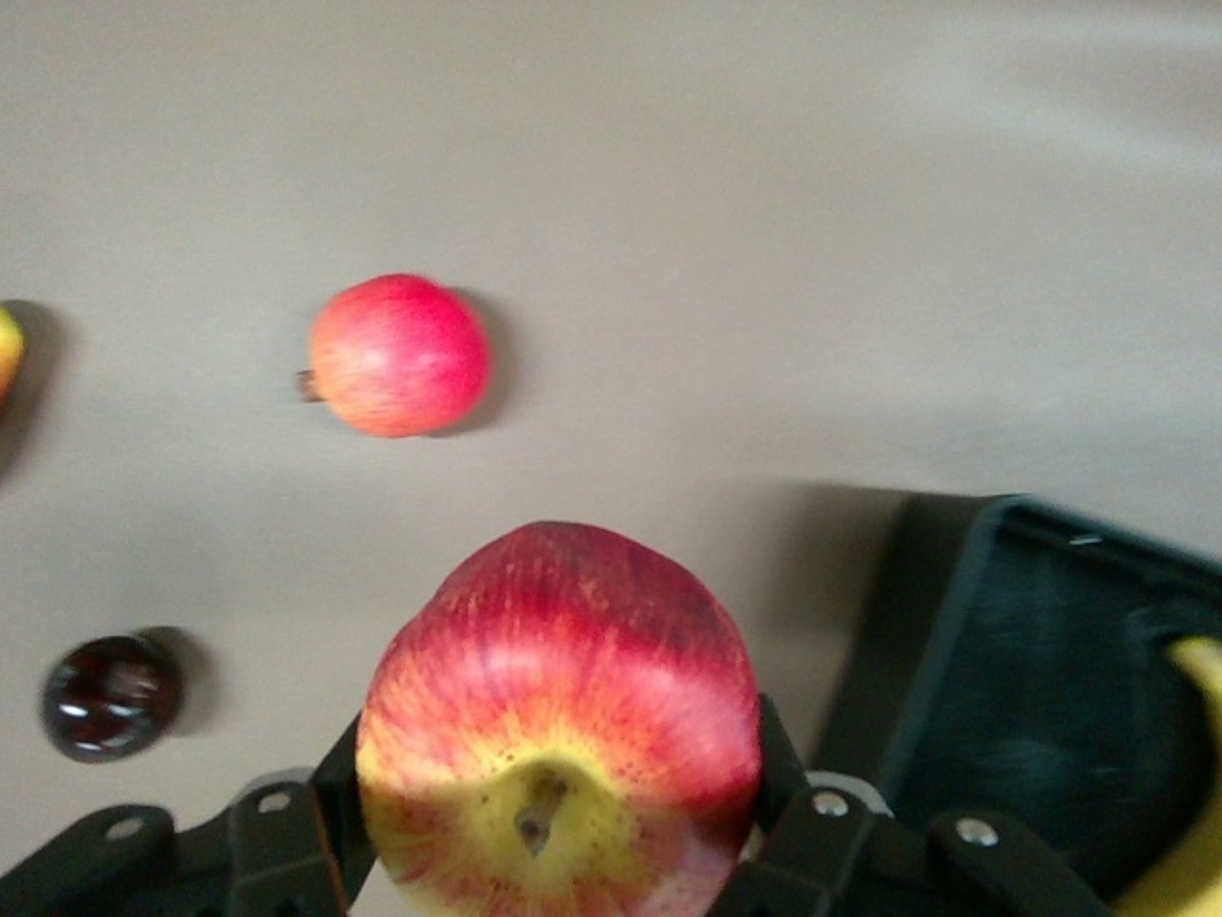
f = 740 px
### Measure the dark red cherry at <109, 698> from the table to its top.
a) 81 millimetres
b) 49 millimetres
b

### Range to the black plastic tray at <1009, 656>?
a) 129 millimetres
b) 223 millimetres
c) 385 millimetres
c

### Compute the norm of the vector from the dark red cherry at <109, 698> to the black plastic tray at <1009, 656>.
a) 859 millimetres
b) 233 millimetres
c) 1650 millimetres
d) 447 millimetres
d

